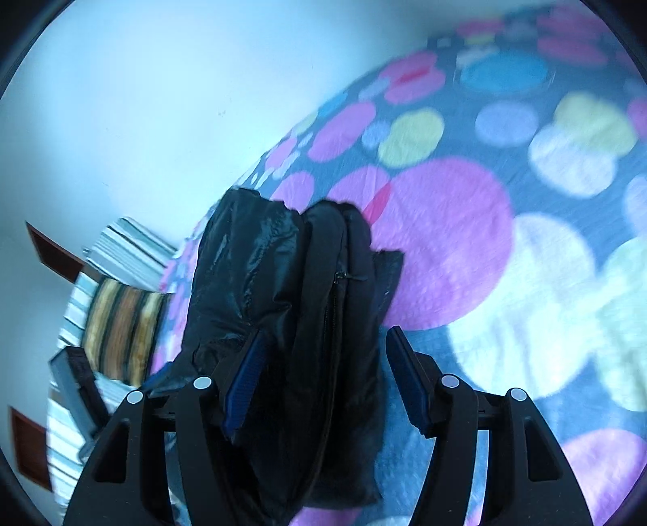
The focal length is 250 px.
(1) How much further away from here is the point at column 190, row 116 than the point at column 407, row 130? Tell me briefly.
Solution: Something like 280 mm.
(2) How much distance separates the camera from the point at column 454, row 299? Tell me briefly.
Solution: Approximately 158 mm.
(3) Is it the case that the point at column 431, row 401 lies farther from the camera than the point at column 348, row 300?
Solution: no
